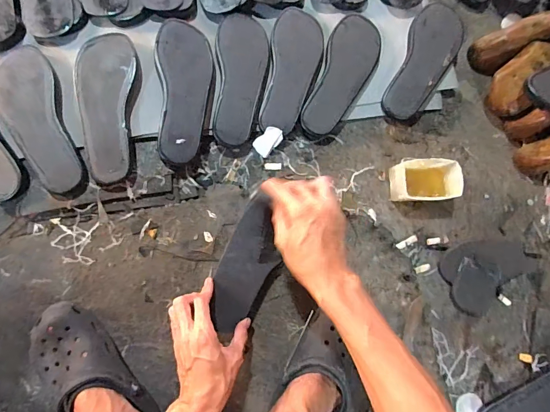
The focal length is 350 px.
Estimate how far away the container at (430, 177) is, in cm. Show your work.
Endpoints: (388, 179), (463, 178)
Real size ≈ 12.9 cm
Size in the image = √((463 − 388)² + (179 − 178)²) = 75 px
Distance from the camera = focal length × real size / size in the image = 350 × 12.9 / 75 = 60.2 cm
